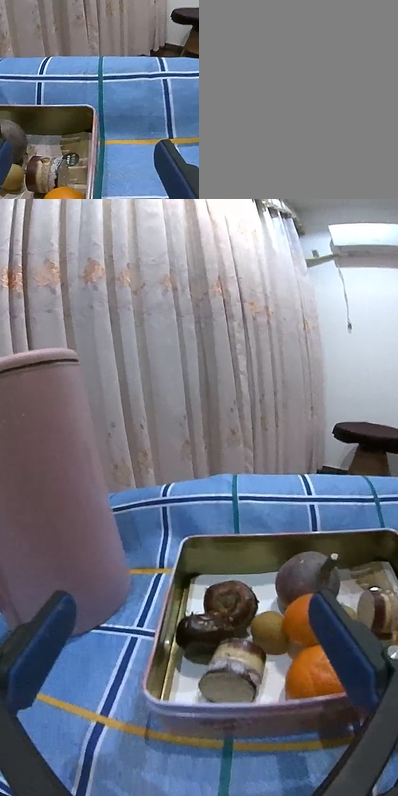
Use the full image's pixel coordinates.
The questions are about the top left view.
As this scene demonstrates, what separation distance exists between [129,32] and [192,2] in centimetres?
87.1

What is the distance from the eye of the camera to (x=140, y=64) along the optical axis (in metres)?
0.28

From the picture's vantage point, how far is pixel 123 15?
1.68m

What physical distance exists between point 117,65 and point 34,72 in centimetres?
11.0

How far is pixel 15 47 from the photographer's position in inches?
42.98

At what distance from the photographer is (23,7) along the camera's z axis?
101.6 cm

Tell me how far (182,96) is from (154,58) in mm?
69

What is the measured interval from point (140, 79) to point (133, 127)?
5.8 centimetres

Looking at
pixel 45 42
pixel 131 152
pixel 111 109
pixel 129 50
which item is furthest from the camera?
pixel 129 50

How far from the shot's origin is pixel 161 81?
262 millimetres

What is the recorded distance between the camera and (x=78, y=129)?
0.834 feet

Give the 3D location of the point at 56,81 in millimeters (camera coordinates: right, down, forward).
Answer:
(-54, -22, 279)

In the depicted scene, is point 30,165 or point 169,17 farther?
point 169,17

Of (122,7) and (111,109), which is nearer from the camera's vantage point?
(111,109)

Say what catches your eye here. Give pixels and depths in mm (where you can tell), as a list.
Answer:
- metal tin [93,159]: 170 mm
- dark purple round fruit [2,139]
- small brown kiwi-like fruit [13,176]

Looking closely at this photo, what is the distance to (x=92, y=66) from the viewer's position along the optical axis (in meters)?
0.29

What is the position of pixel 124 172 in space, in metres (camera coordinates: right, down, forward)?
(0.025, 0.072, 0.215)

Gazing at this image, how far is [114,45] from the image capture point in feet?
5.54
